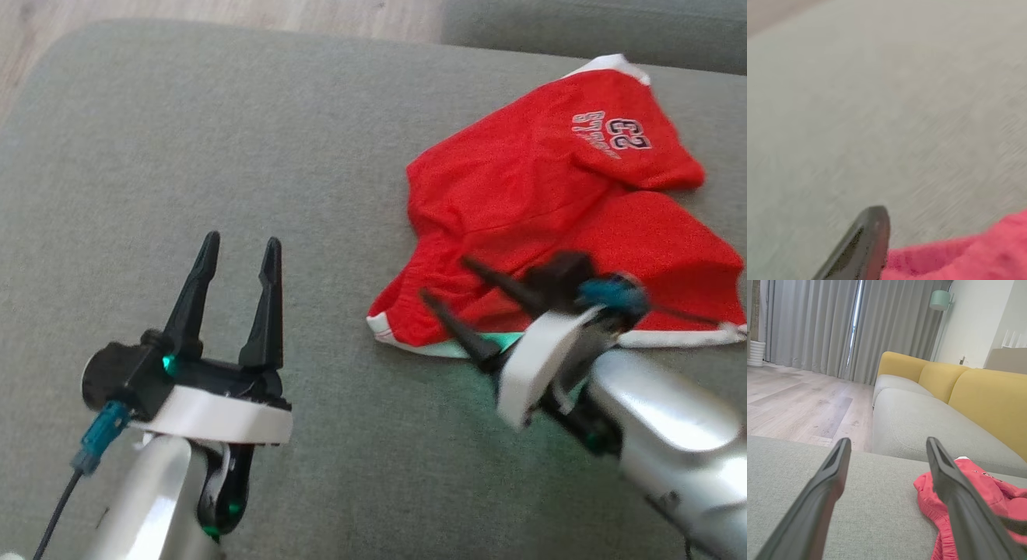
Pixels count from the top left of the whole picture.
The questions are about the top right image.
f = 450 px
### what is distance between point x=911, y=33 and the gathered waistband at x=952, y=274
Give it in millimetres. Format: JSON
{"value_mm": 251}

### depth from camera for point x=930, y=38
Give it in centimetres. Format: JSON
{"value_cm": 34.5}

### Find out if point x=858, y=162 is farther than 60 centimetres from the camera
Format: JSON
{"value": false}

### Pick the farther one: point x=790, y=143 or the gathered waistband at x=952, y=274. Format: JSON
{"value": "point x=790, y=143"}

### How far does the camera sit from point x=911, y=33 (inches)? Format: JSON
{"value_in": 14.3}

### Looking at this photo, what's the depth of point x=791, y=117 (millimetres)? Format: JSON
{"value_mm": 315}

